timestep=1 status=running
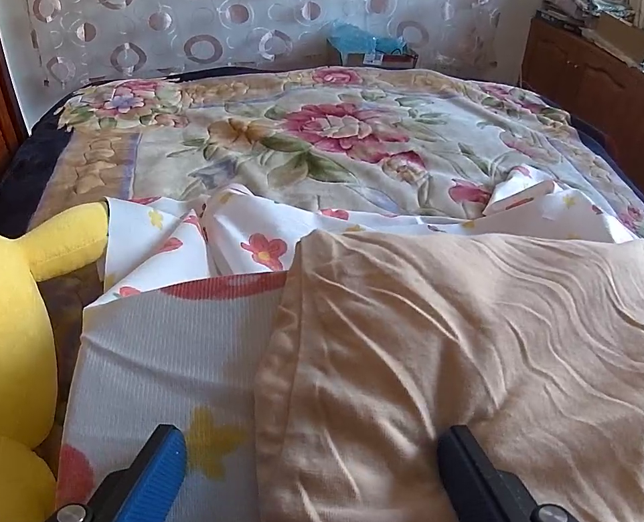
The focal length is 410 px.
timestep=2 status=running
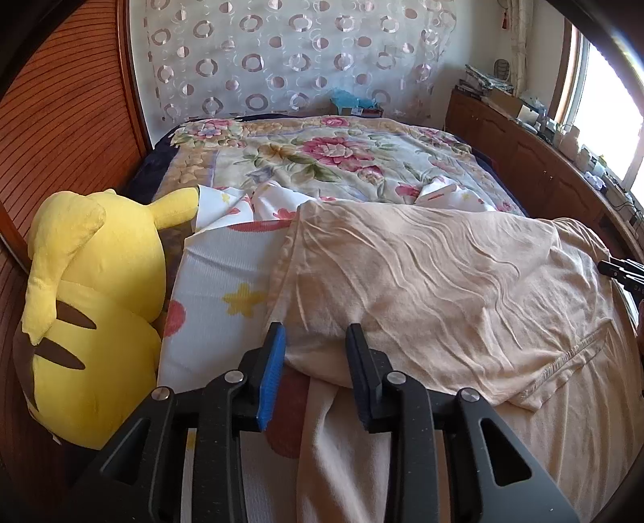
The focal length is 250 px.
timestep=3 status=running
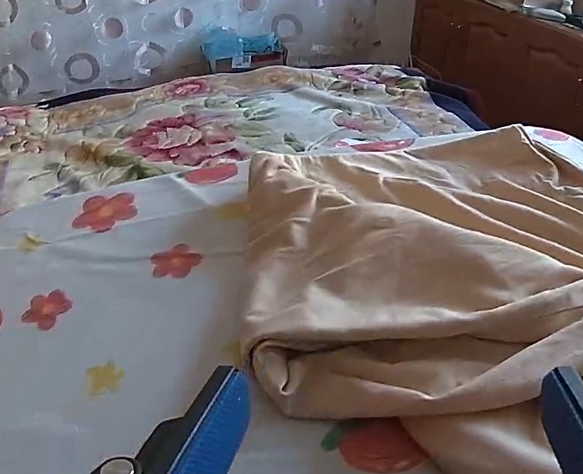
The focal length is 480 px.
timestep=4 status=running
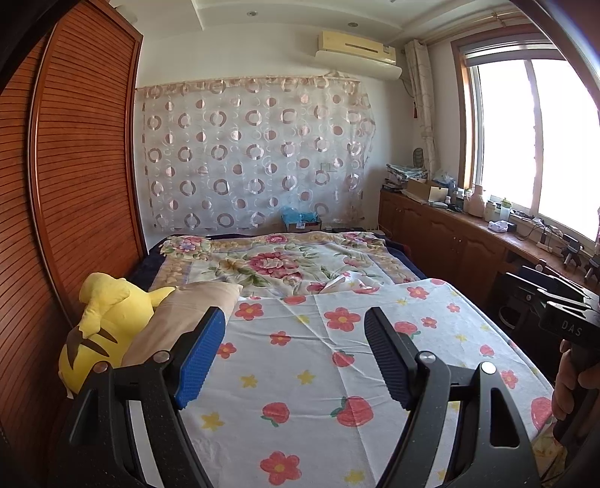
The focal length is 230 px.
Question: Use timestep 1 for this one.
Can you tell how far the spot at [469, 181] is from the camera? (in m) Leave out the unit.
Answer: 0.713

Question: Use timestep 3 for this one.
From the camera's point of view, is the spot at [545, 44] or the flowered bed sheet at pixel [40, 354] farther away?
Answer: spot at [545, 44]

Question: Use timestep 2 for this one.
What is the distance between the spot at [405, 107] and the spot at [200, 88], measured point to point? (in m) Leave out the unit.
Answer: 1.508

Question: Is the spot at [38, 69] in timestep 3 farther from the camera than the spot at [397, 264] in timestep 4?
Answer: Yes

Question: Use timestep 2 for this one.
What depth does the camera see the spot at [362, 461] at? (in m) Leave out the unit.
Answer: 0.087

